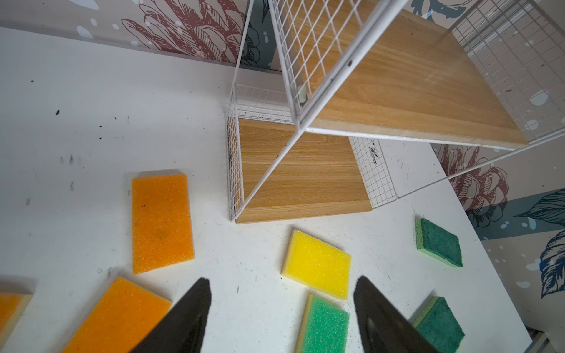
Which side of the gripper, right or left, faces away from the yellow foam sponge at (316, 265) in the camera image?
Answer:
Left.
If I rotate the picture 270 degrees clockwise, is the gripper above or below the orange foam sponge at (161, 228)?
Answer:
Above.
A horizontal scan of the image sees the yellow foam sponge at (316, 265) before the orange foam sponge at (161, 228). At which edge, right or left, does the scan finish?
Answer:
Left.
